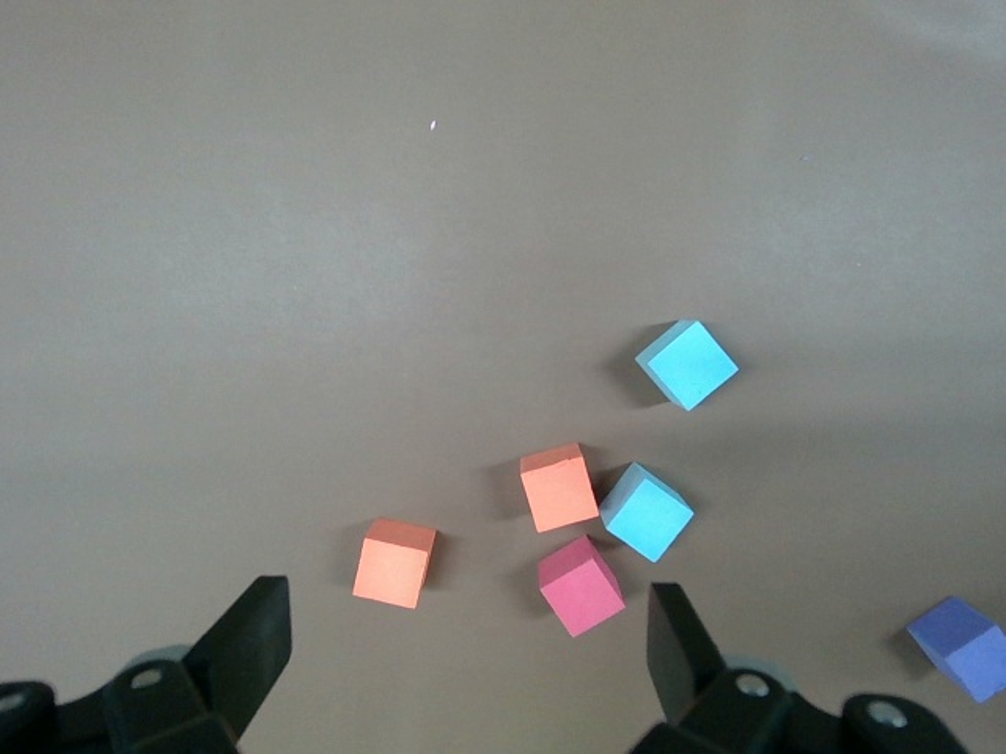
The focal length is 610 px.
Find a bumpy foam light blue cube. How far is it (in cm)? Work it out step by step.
Location: (686, 362)
Opposite edges: (663, 335), (711, 392)
Size in the image = sqrt((711 - 663)^2 + (392 - 335)^2) = 75 px
Physical size ≈ 6.6 cm
Distance from the camera = focal length * physical size / size in the image = 610 * 6.6 / 75 = 53.7 cm
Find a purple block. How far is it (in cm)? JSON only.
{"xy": [962, 643], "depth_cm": 58.8}
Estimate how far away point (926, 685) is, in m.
0.651
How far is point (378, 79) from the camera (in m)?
0.571
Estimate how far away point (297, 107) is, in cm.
57.5
